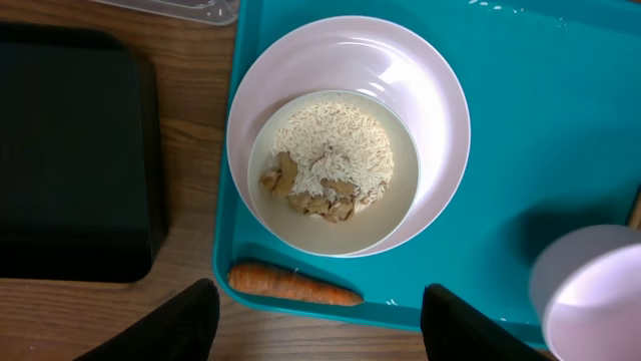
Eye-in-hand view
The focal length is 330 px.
Is the separation between pixel 103,186 and the camera under 20 centimeters? (Y/N) Answer: N
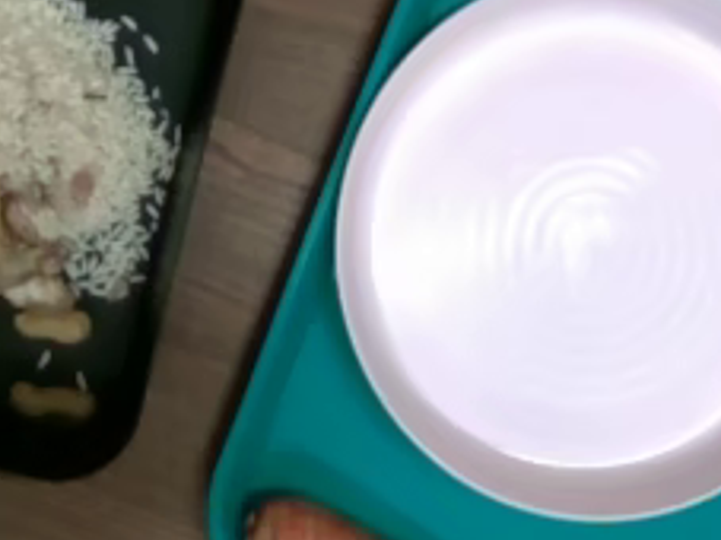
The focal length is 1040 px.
Is the separation between pixel 265,277 and the camera under 80 centimeters? (Y/N) Answer: Y
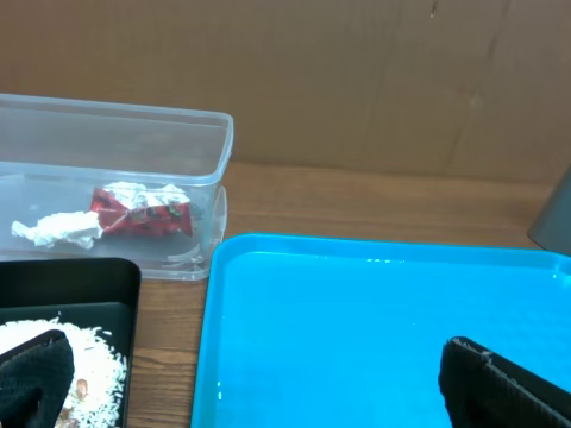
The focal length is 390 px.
Is the separation between pixel 181,225 and the camera under 20 centimeters? (Y/N) Answer: N
